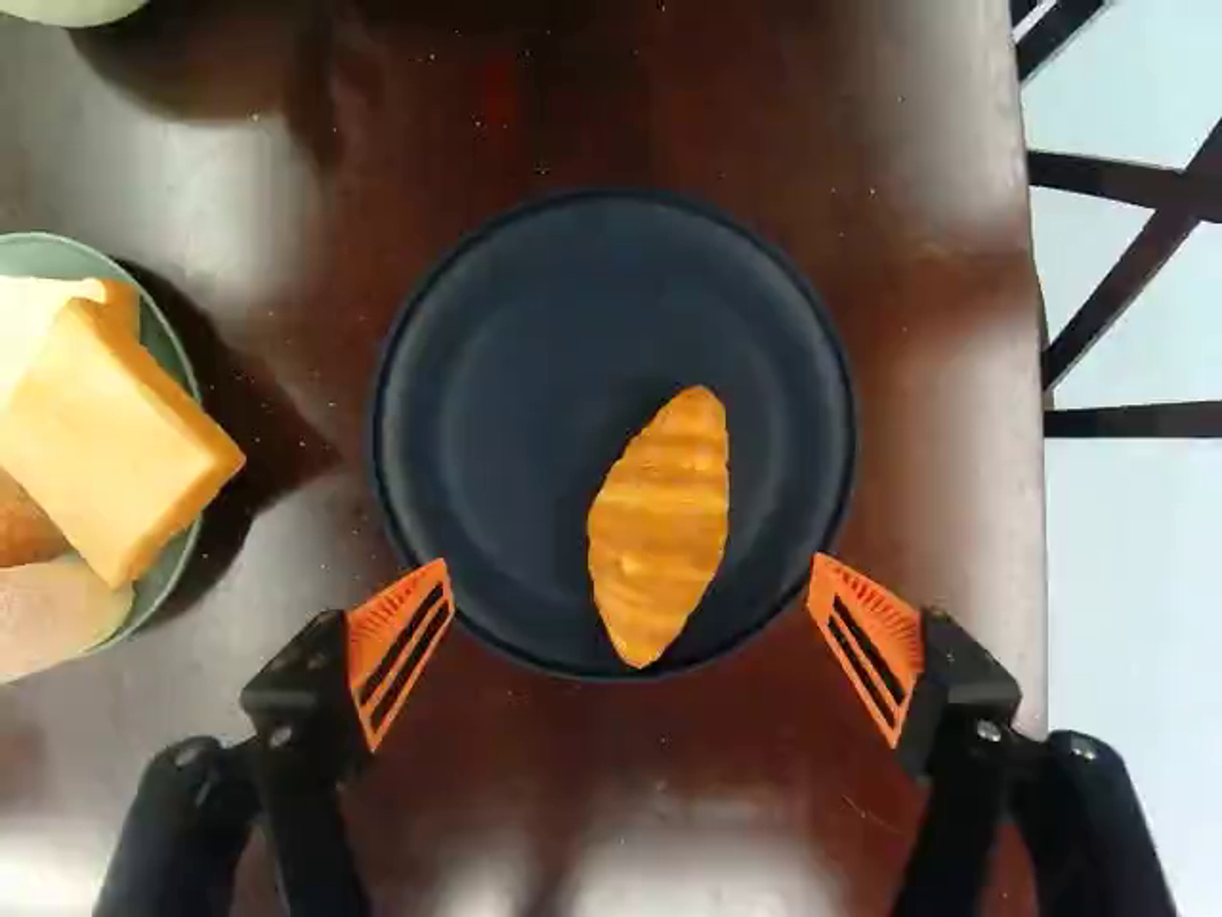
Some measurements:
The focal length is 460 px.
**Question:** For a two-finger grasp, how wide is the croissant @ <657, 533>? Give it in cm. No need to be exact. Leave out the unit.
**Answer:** 7

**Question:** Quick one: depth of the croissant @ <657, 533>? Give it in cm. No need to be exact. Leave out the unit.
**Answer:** 21

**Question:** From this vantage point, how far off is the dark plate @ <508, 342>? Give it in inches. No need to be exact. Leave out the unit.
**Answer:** 10

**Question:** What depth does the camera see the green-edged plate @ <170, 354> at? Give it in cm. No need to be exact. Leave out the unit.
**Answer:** 26

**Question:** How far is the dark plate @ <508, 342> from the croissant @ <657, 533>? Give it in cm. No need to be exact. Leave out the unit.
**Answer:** 13

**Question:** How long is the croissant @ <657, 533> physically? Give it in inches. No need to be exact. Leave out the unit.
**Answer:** 5

